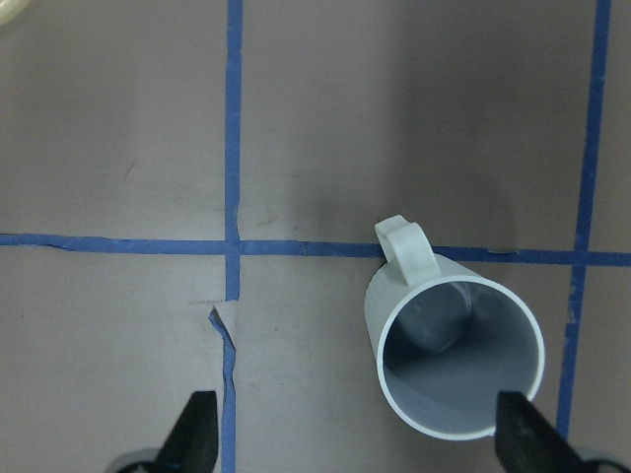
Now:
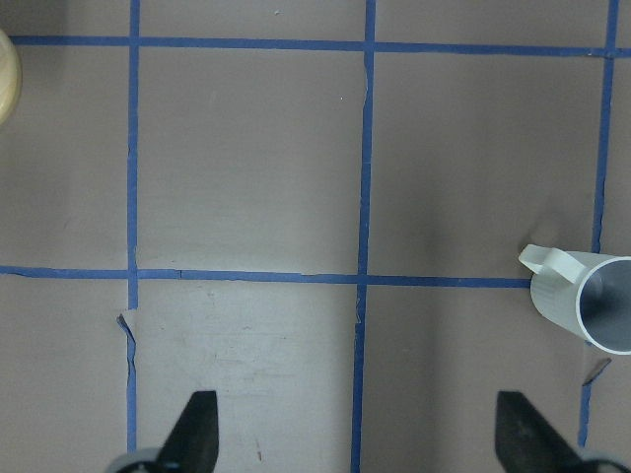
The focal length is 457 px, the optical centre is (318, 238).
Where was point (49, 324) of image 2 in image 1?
[104, 323]
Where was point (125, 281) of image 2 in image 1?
[221, 258]
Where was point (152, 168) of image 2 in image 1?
[264, 82]
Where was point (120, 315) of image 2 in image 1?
[213, 310]
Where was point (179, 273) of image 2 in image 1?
[305, 246]
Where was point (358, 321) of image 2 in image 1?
[571, 320]
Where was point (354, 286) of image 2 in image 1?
[567, 267]
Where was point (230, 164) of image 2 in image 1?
[387, 77]
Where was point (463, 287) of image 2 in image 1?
out of view
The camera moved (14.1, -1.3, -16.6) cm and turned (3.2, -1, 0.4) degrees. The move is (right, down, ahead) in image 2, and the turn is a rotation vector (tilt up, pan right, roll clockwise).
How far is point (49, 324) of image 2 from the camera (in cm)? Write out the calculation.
Match in image 1: (104, 323)
Lens distortion: small
Corrected for the turn = (104, 323) rotated by (-3.2, 1, -0.4) degrees = (112, 350)
Shift in x = 112 - 49 = 63 px
Pixels from centre = 112 - 318 = -206 px
Depth = (focal length * move right - pixels from centre * move ahead) / shift = (457 * 14.1 - (-206) * (-16.6)) / 63 = (6443.7 - 3419.6) / 63 = 3024.1 / 63 = 48.0 cm
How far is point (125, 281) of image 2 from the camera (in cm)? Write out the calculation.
Match in image 1: (221, 258)
Lens distortion: small
Corrected for the turn = (221, 258) rotated by (-3.2, 1, -0.4) degrees = (229, 284)
Shift in x = 229 - 125 = 104 px
Pixels from centre = 229 - 318 = -89 px
Depth = (focal length * move right - pixels from centre * move ahead) / shift = (457 * 14.1 - (-89) * (-16.6)) / 104 = (6443.7 - 1477.4) / 104 = 4966.3 / 104 = 47.8 cm
